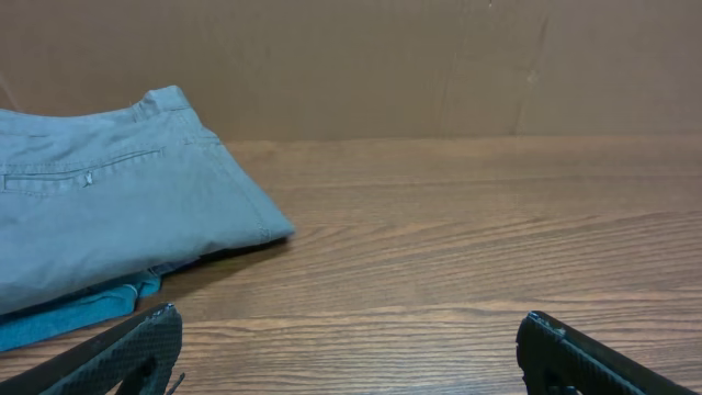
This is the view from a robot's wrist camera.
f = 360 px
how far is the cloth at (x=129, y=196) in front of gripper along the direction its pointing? ~0.207 metres.
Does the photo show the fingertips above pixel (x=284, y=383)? Yes.
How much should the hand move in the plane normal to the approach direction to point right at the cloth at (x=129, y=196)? 0.195 metres left, 0.063 metres down.
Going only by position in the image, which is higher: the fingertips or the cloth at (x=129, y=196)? The cloth at (x=129, y=196).
